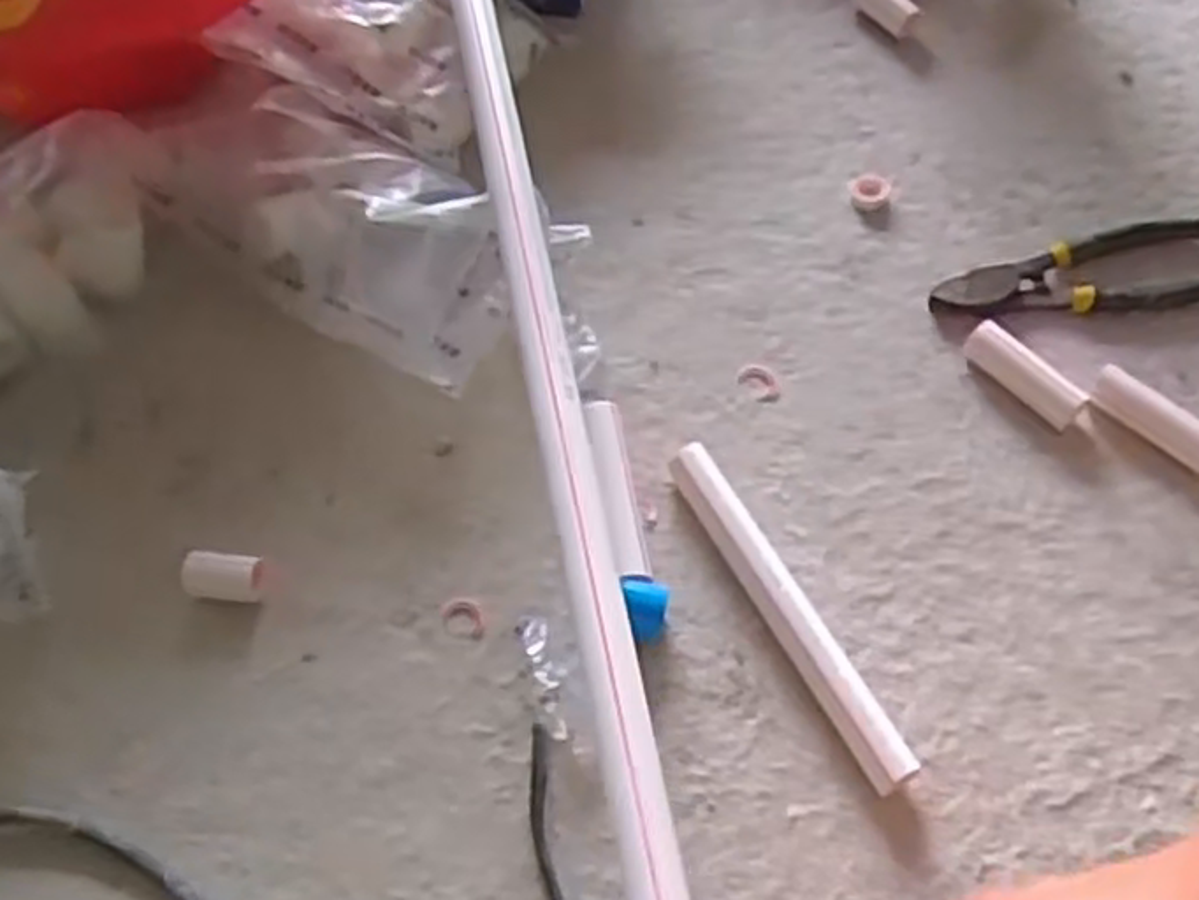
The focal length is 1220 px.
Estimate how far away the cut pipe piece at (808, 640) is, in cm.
52.0
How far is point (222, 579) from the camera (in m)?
0.539
